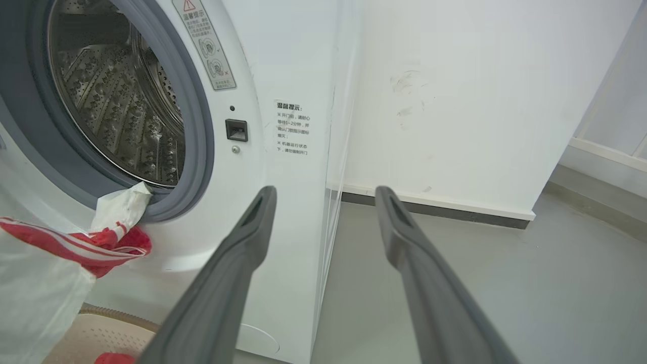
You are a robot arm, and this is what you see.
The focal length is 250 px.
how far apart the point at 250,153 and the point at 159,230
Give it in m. Approximately 0.222 m.
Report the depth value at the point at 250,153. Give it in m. Approximately 0.269 m.
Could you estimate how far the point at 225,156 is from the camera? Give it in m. Approximately 0.280 m.
